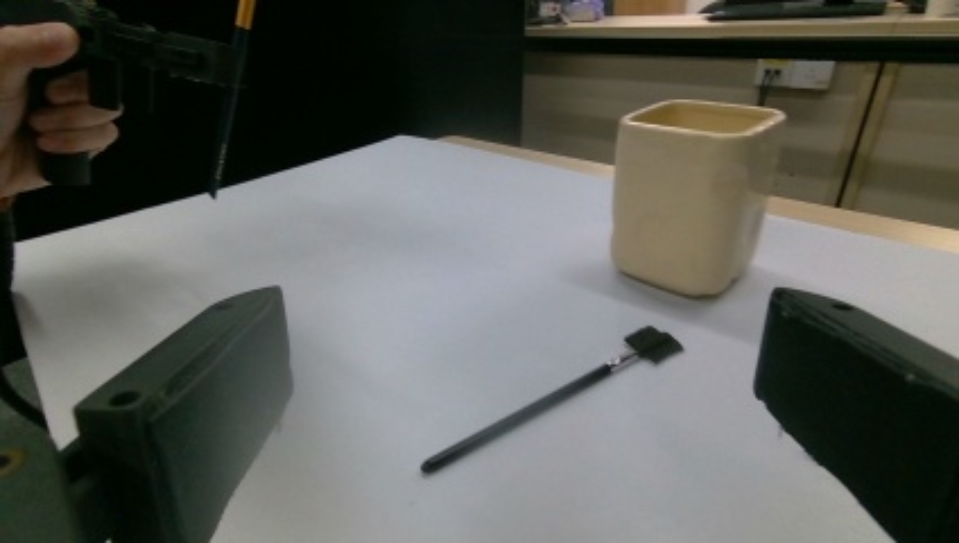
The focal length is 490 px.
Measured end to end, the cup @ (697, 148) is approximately 13 centimetres.
